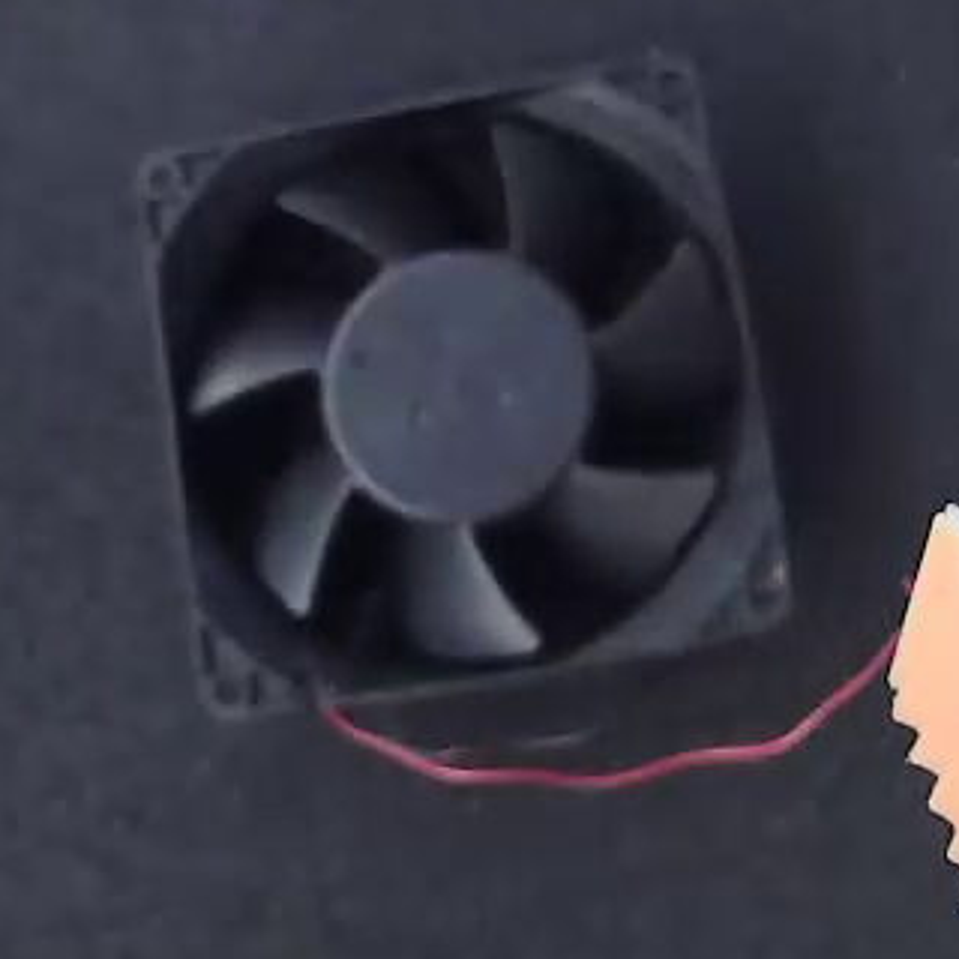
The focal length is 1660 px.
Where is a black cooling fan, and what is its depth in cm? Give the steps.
Location: (469, 415)
Edges: (399, 110), (513, 695)
Size in the image = sqrt((513 - 399)^2 + (695 - 110)^2) = 596 px
Real size: about 9.5 cm
Depth = focal length * real size / size in the image = 1660 * 9.5 / 596 = 26.5 cm
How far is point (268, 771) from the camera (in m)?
0.278
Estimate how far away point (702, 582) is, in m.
0.242
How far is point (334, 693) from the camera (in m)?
0.246
